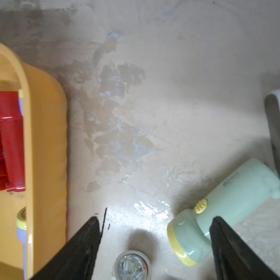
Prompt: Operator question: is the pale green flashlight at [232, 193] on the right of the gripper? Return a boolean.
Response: True

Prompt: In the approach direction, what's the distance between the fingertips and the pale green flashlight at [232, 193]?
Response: Approximately 54 mm

